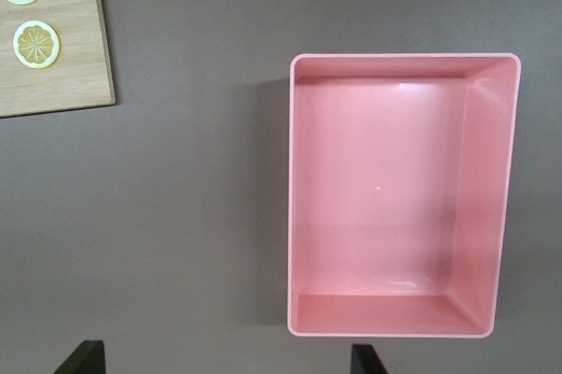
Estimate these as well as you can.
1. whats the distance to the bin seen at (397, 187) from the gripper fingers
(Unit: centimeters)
Something like 44.4 centimeters.
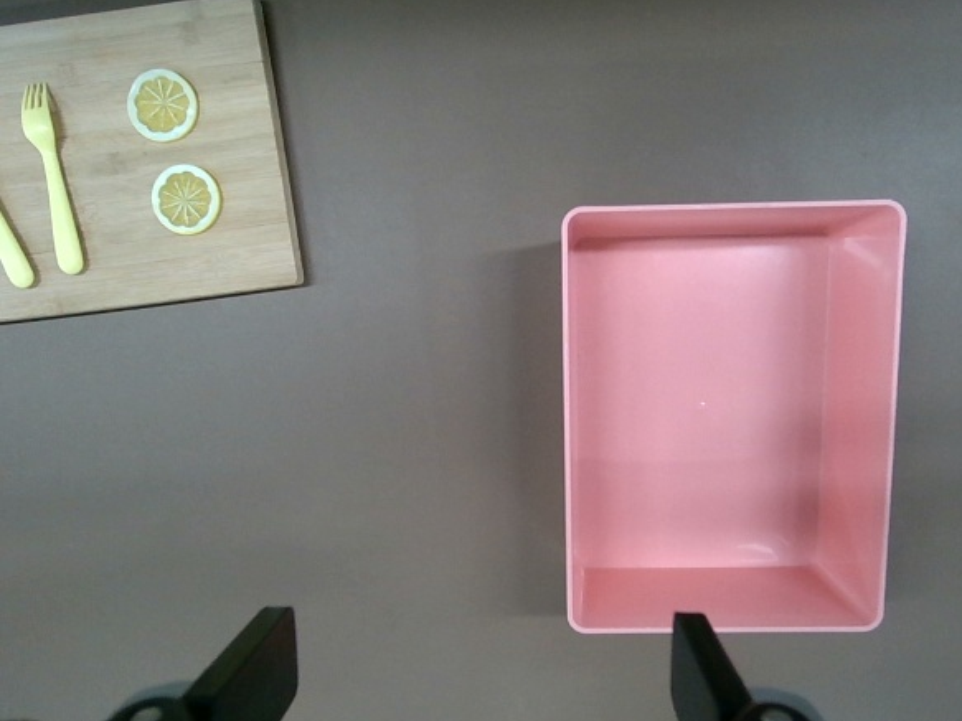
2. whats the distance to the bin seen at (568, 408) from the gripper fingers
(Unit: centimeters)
Something like 31.0 centimeters.
